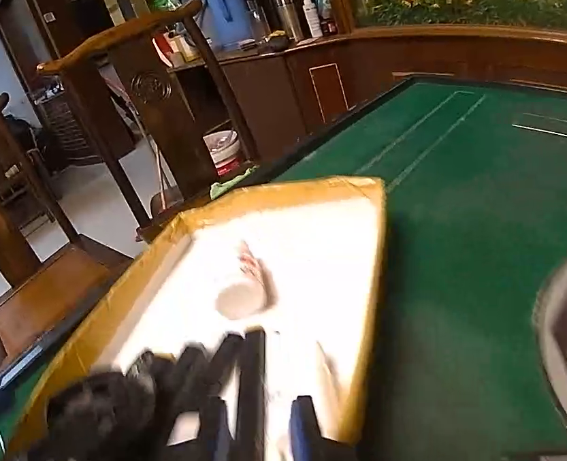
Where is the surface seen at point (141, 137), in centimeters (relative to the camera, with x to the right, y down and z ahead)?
(-136.4, -94.5, 386.4)

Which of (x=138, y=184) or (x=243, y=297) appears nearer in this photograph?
(x=243, y=297)

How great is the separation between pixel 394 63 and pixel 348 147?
1.00 meters

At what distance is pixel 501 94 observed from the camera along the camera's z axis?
0.52 meters

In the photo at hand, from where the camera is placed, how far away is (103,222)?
2.53m

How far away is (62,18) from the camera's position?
2996 mm

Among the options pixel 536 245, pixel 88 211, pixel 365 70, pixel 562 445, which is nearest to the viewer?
pixel 562 445

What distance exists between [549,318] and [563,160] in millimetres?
218

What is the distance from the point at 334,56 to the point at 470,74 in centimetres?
48.6

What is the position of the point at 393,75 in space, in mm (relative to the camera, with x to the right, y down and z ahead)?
(375, -540, 1341)

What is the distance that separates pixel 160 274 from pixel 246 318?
0.351 ft

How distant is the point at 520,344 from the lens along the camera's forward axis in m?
0.20

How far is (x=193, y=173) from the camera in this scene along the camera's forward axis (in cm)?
109.4

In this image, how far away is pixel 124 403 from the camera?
187 mm

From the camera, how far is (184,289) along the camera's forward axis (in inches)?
12.19

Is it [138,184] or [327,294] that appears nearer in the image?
[327,294]

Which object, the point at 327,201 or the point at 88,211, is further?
the point at 88,211

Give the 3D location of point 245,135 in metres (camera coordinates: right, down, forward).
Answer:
(-0.107, -0.276, 1.190)

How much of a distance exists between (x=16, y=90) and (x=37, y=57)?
53.5cm

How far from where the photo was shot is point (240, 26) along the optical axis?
5.097 feet

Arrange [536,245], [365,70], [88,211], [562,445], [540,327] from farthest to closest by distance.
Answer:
[88,211], [365,70], [536,245], [540,327], [562,445]

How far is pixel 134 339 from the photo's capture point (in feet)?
0.92

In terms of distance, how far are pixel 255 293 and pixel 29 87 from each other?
4.80 m
